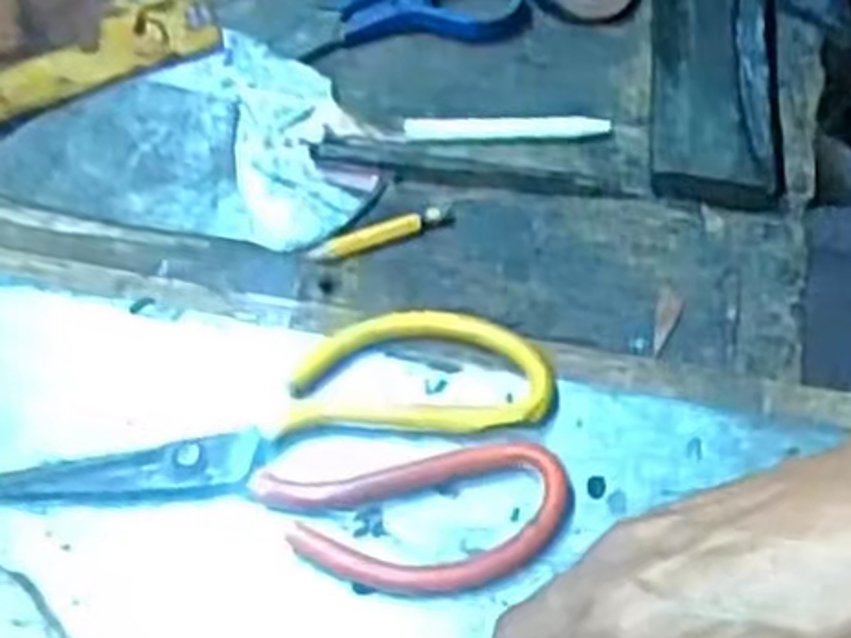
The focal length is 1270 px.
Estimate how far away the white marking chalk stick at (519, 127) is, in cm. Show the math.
Edges: (401, 131), (612, 127)
Real span ≈ 8.9 cm
Span in pixels = √((612 − 401)² + (131 − 127)²) = 211 px
Depth = focal length × real span ÷ span in pixels = 1270 × 8.9 ÷ 211 = 53.6 cm
